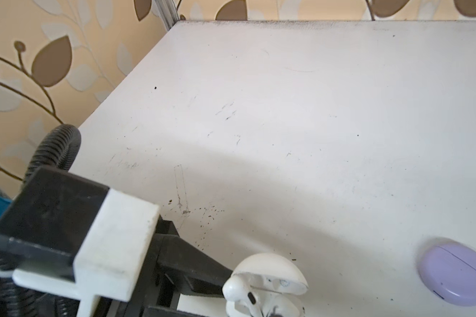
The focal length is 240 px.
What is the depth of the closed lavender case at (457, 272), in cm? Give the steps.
Real size ≈ 5.0 cm
Edges: (441, 297), (473, 250)
Size in the image = √((473 - 441)² + (297 - 250)²) = 57 px
Depth = focal length · real size / size in the image = 240 · 5.0 / 57 = 21.1 cm
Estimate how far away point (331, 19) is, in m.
0.491
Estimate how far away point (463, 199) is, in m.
0.247
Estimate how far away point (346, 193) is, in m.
0.282
